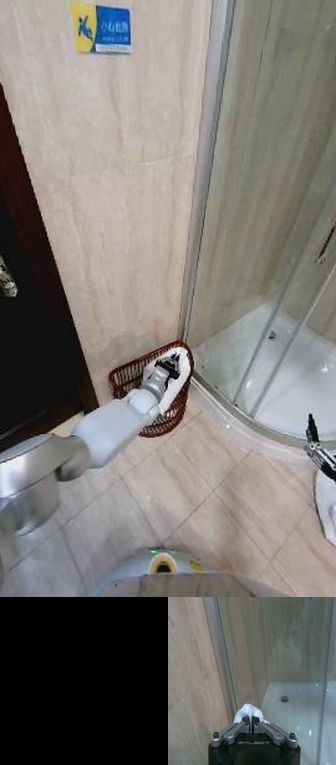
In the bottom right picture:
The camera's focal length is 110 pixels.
- Can you tell how far the crumpled towel @ column 248, row 711 is from the camera? Give it in cm. No need to be exact. Answer in JSON.
- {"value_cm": 20}
- Going by depth from the camera, is the spot at column 232, row 691 the nearer one relative to the spot at column 186, row 692? Answer in JSON.
- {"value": false}
- How far from the camera would you say the spot at column 248, row 611 is? Give it in cm. No need to be exact. Answer in JSON.
- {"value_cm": 42}
